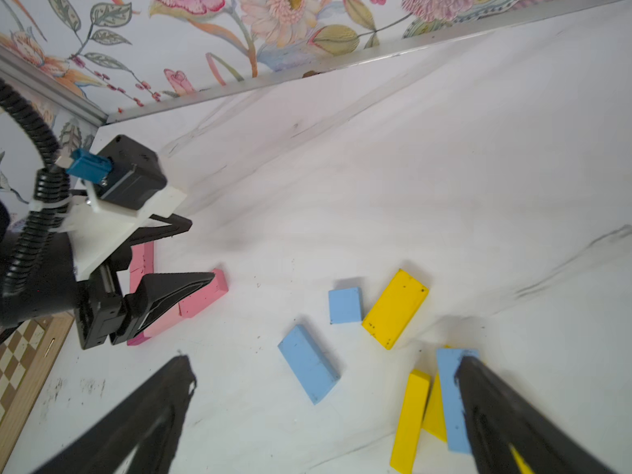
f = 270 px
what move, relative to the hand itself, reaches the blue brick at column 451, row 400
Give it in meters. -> right by 0.092m / down by 0.106m / forward by 0.059m
